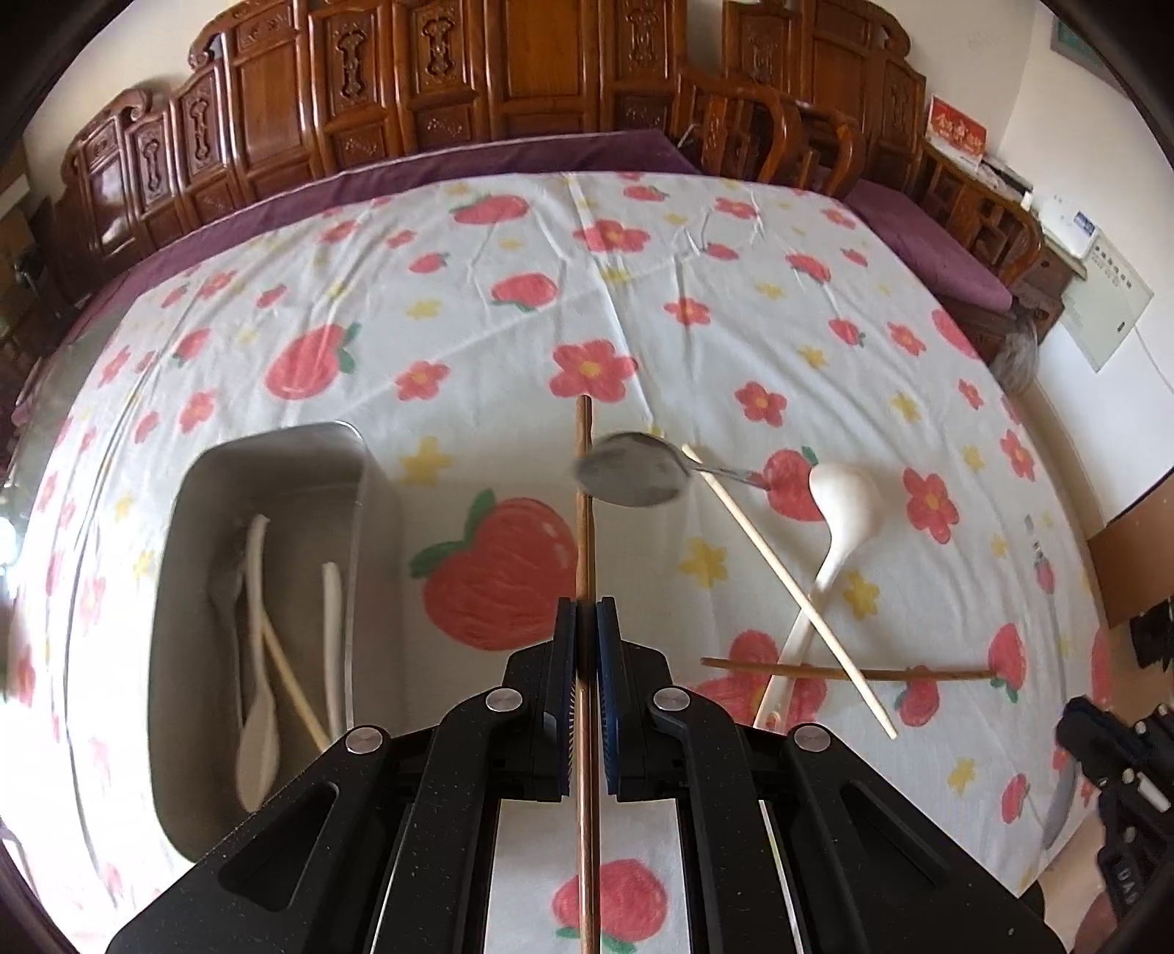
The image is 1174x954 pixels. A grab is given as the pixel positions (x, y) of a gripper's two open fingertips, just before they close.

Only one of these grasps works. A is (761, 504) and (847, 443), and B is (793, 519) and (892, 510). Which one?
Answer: B

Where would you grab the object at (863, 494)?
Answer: [[795, 523], [894, 521]]

